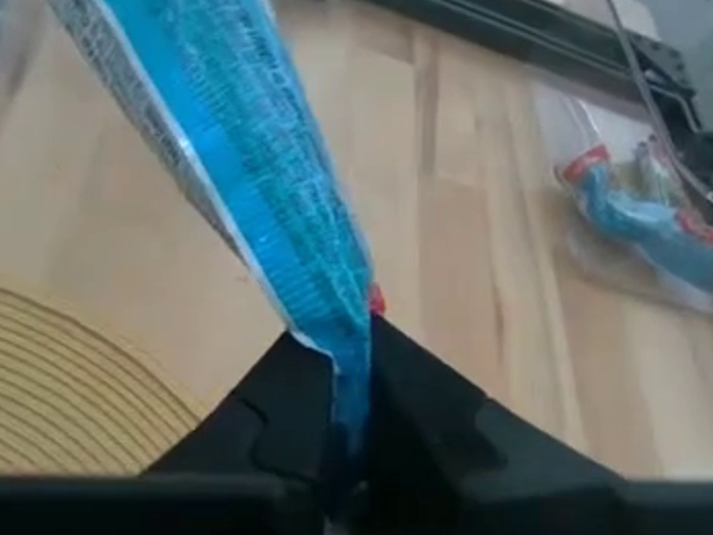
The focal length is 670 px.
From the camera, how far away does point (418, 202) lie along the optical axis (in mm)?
411

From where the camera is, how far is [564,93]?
53.1 centimetres

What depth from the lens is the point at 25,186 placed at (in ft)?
0.991

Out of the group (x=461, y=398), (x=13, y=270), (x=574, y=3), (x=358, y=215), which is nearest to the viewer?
(x=461, y=398)

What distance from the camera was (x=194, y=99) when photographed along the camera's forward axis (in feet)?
0.287

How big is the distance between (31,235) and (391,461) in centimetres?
25.9

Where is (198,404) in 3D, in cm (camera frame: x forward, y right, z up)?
(28.2, -6.8, -5.8)

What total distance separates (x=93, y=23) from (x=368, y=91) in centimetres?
37.4

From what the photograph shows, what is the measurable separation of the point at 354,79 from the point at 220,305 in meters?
0.211

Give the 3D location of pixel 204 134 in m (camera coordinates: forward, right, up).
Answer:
(0.088, -0.021, 0.018)

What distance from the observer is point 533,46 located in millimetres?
544

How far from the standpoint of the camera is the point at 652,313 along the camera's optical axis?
443 mm

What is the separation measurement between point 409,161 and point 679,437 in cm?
21.9

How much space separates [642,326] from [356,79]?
0.240 m

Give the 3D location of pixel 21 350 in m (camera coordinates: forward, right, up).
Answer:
(0.260, -0.138, -0.034)

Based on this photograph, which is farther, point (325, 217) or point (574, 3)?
point (574, 3)

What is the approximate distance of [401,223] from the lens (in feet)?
1.298

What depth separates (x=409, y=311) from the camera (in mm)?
362

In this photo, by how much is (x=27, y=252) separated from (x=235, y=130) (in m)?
0.237

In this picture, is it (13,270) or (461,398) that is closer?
(461,398)

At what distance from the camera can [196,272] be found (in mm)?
317

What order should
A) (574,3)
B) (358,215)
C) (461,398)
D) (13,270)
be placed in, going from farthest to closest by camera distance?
(574,3), (358,215), (13,270), (461,398)

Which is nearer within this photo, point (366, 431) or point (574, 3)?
point (366, 431)
